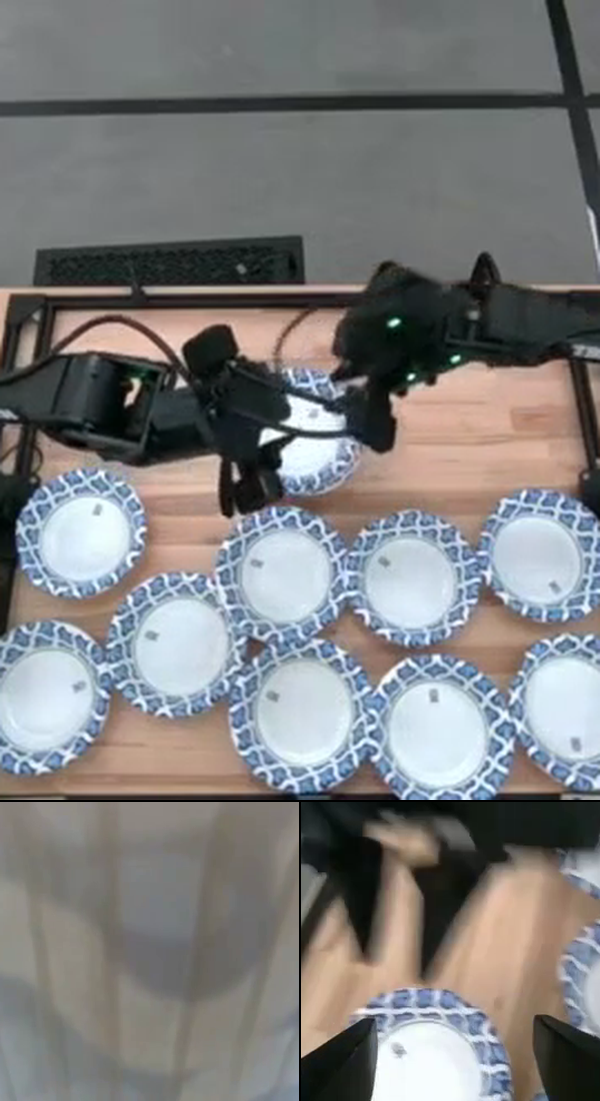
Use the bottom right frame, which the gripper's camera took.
In this image, the depth of the blue-rimmed bowl at 433,1072 is roughly 37.9 centimetres.
Seen from the camera, of the spot at 553,1093 and the spot at 469,940 the further one is the spot at 469,940.
Between the spot at 469,940 and the blue-rimmed bowl at 433,1072, the distance is 18.9 centimetres.
The spot at 553,1093 and the spot at 512,963 sit about 37.8 centimetres from each other.
Measured from the camera, the spot at 529,844 is 14.2 centimetres away.
In this image, the depth of the spot at 555,994 is roughly 43.6 centimetres.
In this image, the depth of the spot at 512,1048 is roughly 41.5 centimetres.
The distance between the lens and the spot at 406,890 is 55.7 centimetres.
